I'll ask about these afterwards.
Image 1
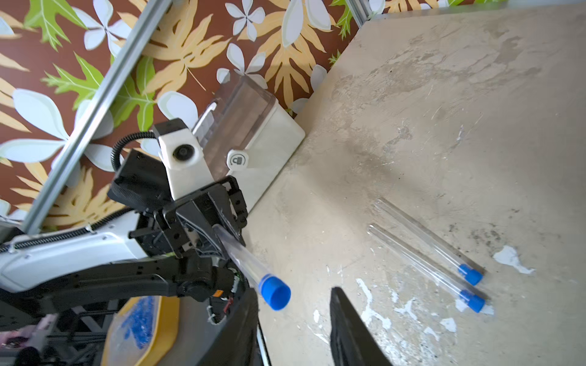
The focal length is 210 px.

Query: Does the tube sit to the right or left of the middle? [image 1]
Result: right
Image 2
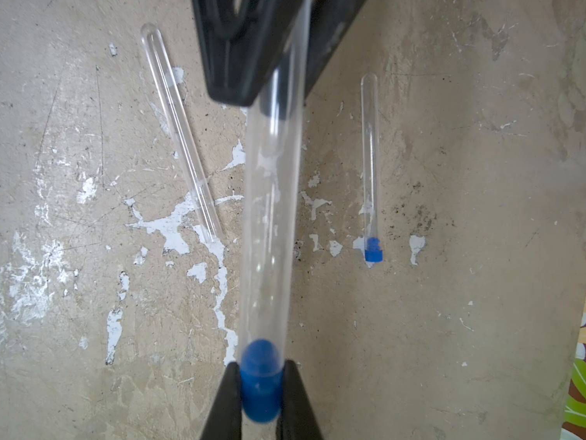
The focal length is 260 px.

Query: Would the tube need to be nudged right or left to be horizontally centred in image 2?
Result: right
